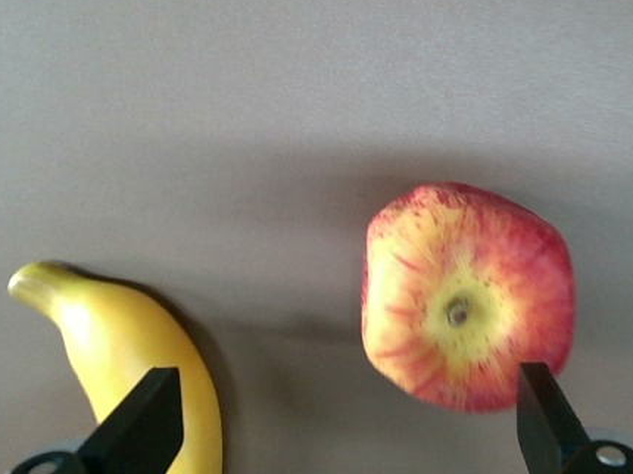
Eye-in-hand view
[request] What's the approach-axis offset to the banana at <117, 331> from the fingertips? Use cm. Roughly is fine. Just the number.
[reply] 4
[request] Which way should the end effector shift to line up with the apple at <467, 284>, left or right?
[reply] right
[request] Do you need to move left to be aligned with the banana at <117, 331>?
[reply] yes
